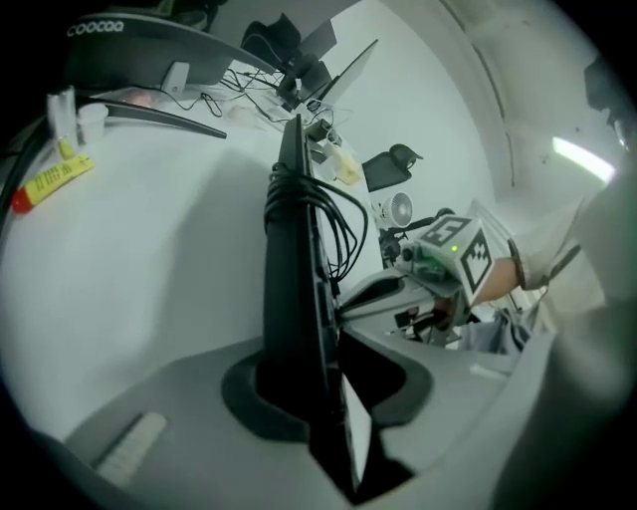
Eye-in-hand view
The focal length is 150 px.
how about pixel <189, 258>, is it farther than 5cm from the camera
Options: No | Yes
Yes
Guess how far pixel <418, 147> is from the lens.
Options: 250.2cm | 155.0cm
155.0cm
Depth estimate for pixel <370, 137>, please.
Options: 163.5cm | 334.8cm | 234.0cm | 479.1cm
163.5cm
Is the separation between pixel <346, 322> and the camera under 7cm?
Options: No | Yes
No
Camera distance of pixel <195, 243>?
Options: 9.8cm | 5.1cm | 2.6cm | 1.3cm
9.8cm
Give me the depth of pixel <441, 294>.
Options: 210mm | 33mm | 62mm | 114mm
114mm
